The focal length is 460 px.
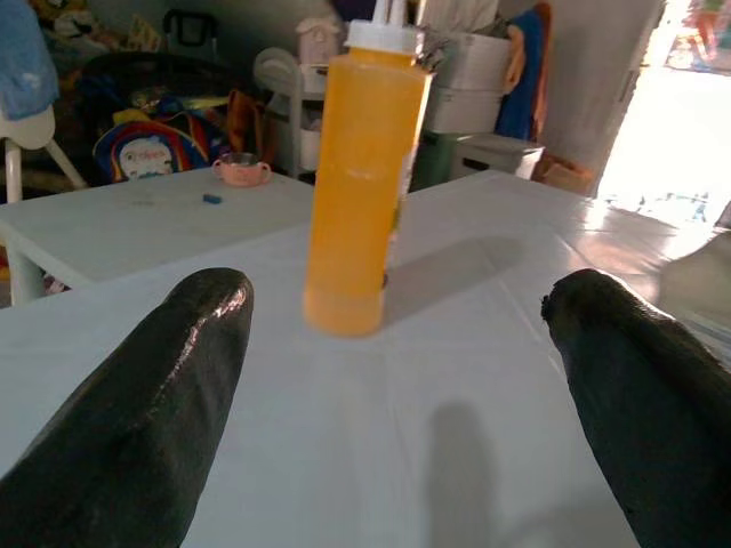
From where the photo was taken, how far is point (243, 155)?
1.291 m

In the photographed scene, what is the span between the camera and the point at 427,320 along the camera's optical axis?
1.036ft

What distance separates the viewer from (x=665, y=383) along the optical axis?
2.67 inches

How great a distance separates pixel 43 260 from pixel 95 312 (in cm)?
71.9

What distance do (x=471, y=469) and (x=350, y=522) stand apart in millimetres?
62

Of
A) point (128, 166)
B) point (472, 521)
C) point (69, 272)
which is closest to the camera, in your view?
point (472, 521)

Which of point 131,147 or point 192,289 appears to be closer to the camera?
point 192,289

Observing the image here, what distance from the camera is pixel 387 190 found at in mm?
249

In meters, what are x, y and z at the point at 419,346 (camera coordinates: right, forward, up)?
(0.035, 0.288, -0.049)

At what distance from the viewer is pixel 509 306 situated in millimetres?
352

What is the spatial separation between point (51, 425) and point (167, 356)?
1.6 centimetres

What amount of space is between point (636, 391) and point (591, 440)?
0.059ft

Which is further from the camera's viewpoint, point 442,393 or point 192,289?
point 442,393

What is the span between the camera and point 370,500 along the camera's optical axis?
0.189 m

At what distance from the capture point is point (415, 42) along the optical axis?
22.9 cm

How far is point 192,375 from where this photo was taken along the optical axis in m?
0.070

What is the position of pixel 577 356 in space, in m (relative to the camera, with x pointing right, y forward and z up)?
(0.042, 0.090, -0.017)

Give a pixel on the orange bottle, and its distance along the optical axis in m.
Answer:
(359, 184), 0.246 m
